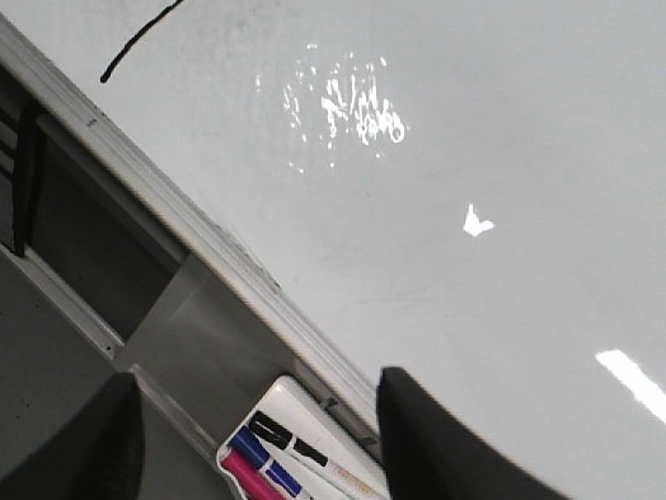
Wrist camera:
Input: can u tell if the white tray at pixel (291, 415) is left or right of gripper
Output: Right
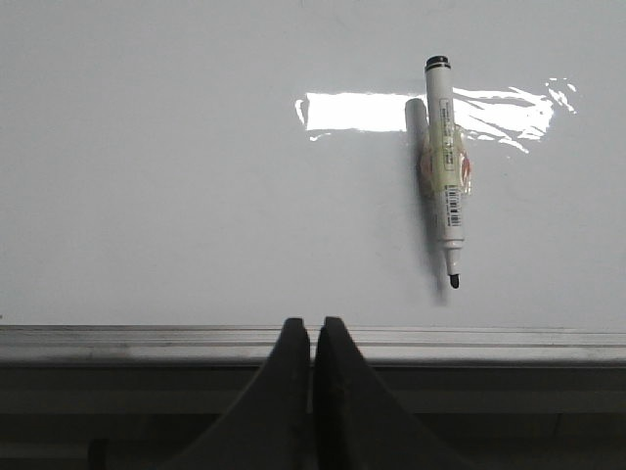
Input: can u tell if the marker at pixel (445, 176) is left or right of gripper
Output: Right
